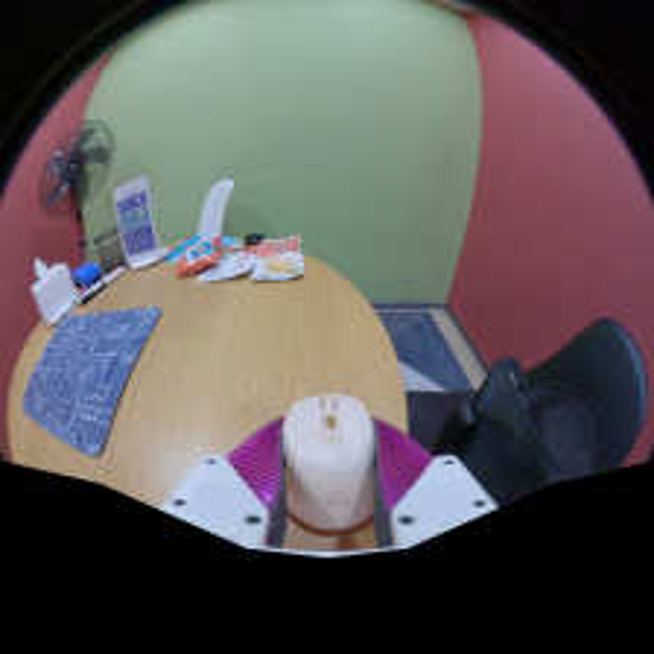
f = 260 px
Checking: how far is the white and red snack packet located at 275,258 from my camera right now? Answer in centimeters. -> It's about 45cm away.
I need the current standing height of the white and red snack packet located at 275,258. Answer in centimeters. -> I'd say 2cm.
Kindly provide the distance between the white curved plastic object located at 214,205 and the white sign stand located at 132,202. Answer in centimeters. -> Around 51cm.
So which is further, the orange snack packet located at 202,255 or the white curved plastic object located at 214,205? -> That's the white curved plastic object.
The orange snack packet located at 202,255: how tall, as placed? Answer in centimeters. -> It stands 3cm high.
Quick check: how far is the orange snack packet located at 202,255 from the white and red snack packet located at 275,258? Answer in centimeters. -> Close to 14cm.
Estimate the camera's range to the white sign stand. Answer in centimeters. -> Maybe 36cm.
